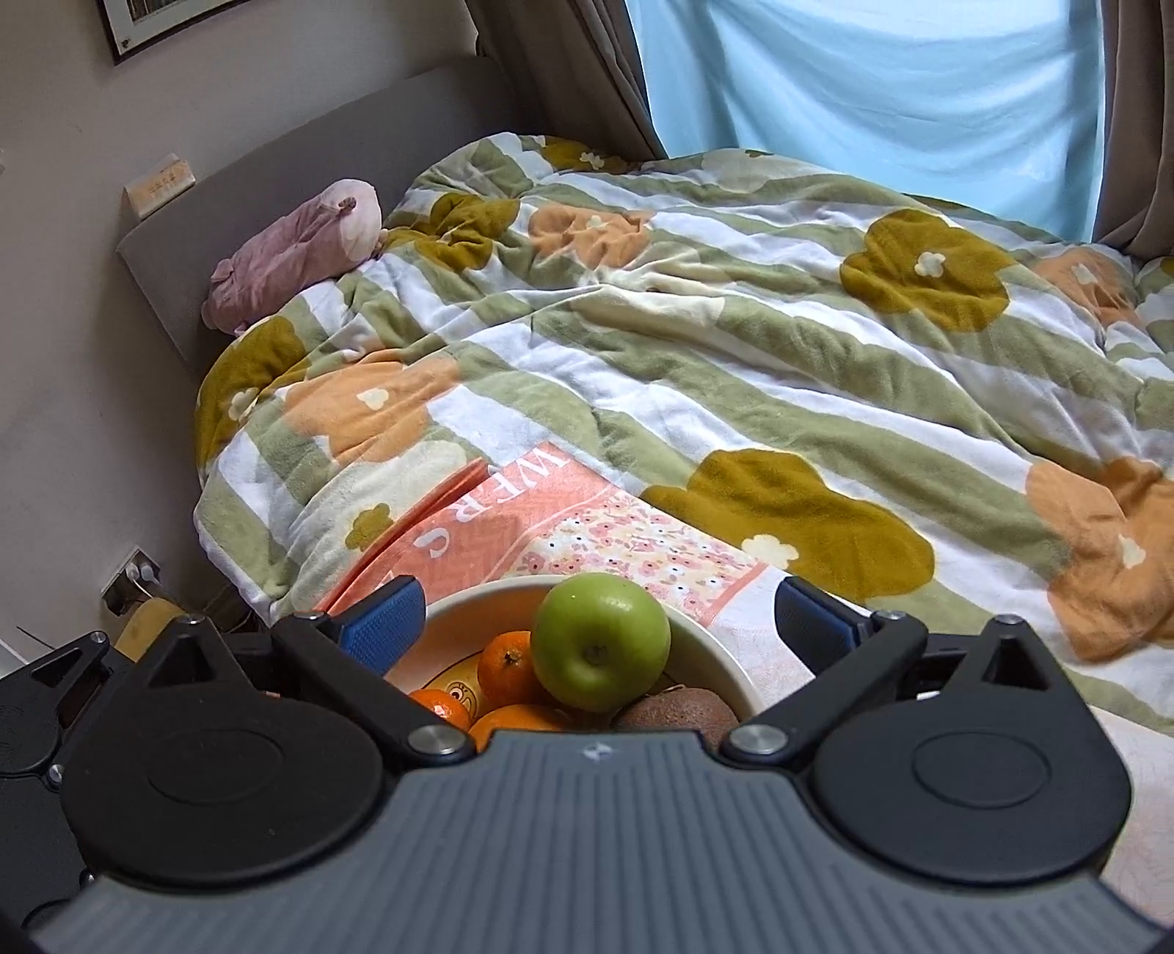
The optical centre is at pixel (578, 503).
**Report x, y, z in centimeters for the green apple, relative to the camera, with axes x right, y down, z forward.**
(0.3, 6.4, 18.3)

